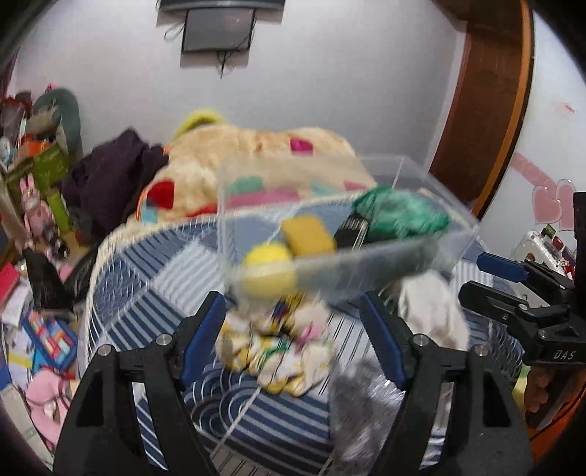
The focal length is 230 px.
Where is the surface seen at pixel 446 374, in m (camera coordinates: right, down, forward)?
(0.056, 0.050, 0.056)

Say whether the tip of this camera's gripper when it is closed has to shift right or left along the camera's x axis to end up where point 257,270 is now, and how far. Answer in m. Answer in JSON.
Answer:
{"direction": "left", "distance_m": 0.021}

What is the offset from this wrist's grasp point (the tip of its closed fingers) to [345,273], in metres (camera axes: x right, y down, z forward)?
(0.038, -0.008, 0.028)

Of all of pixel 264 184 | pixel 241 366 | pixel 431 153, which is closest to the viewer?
pixel 241 366

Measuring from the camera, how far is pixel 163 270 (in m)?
0.204

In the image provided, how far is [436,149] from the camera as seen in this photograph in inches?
72.28

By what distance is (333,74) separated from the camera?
47.50 inches

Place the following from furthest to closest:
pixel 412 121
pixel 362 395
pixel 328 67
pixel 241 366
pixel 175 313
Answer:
pixel 412 121 → pixel 328 67 → pixel 175 313 → pixel 241 366 → pixel 362 395

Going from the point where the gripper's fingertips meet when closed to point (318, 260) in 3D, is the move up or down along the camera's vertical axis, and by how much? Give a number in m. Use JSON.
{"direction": "up", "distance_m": 0.020}

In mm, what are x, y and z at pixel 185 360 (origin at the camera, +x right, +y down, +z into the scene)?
(-38, 43, 64)

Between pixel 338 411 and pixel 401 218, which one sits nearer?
pixel 338 411

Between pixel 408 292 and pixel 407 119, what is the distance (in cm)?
201.5

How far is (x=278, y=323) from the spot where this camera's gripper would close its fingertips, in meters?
0.036

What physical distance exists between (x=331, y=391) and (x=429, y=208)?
17.4 centimetres

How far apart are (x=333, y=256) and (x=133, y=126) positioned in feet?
4.974

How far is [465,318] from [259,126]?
1.473m

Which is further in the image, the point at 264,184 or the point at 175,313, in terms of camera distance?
the point at 264,184

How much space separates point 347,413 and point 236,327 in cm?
9.9

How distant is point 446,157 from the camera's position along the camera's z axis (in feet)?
5.700

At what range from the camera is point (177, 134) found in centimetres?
116.7

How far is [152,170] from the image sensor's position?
1.637 feet

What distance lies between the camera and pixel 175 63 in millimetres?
870

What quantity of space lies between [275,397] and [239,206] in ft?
0.709

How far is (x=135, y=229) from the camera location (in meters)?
0.252

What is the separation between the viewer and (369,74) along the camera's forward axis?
4.111ft

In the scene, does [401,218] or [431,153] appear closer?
[401,218]

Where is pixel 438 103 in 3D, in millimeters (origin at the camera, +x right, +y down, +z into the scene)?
(1398, -1290, 1539)
